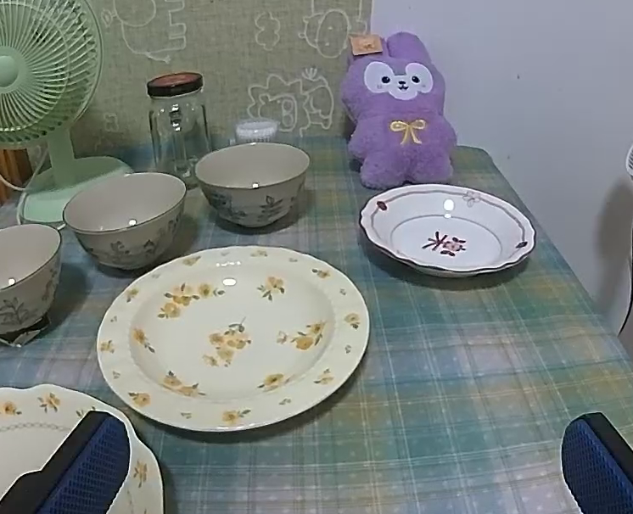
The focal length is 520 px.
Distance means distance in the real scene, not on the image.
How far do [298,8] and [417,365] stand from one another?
526 millimetres

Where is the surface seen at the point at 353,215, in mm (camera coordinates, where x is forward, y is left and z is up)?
(592, -42, 48)

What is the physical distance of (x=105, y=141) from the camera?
77.0 cm

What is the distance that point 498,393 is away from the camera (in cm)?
35.9

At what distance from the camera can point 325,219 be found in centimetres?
58.5

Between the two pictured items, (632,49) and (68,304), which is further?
(632,49)

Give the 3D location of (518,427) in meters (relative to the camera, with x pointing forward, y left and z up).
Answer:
(0.331, -0.139, -0.118)

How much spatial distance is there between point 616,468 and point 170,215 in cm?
43.9

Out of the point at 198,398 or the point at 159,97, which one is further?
the point at 159,97

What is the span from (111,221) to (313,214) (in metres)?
0.226

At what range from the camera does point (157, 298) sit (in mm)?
424

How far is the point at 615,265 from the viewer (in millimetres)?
919

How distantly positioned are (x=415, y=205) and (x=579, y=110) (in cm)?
40.7

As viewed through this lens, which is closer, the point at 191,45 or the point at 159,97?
the point at 159,97

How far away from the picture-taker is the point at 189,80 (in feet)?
1.983

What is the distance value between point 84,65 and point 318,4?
335 millimetres

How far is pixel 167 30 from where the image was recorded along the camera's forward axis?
26.91 inches

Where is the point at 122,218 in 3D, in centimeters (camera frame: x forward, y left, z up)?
(52.7, 20.5, 4.1)

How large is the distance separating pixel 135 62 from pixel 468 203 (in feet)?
1.686

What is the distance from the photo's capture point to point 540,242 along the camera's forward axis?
538mm

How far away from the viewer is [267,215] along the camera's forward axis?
1.762 feet

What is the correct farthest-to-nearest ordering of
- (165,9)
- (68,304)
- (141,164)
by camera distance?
(141,164) > (165,9) > (68,304)

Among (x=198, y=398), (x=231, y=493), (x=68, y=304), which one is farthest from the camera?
(x=68, y=304)
